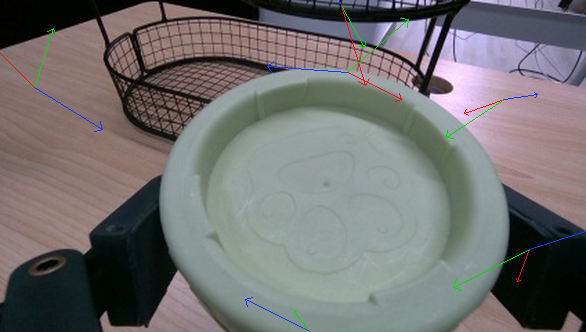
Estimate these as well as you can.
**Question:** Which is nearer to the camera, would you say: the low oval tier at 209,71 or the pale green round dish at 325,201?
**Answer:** The pale green round dish

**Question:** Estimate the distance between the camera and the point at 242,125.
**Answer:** 3.4 in

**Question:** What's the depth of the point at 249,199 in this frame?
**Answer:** 2.9 in

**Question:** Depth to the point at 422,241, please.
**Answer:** 2.6 in

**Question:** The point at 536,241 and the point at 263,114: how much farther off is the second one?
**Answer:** 1.1 in

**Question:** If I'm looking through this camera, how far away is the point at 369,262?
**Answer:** 2.5 in

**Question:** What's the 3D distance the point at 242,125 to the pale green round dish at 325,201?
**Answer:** 1.3 in

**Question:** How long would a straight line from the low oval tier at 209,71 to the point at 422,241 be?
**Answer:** 14.4 in

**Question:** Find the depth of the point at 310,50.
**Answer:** 16.4 in

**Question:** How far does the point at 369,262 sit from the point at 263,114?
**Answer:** 2.0 in

